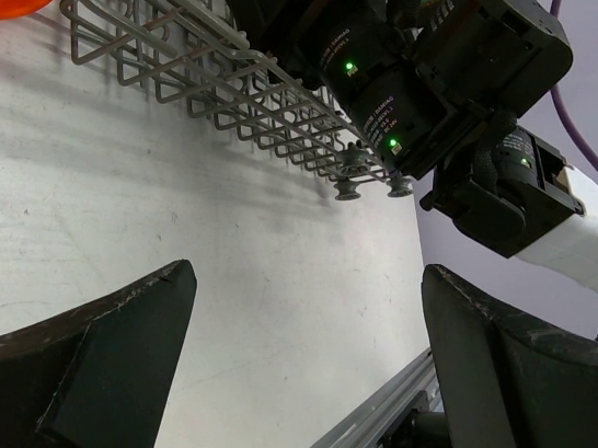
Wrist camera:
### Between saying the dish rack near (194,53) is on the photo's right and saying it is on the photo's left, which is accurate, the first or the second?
the second

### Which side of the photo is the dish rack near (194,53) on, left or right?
left

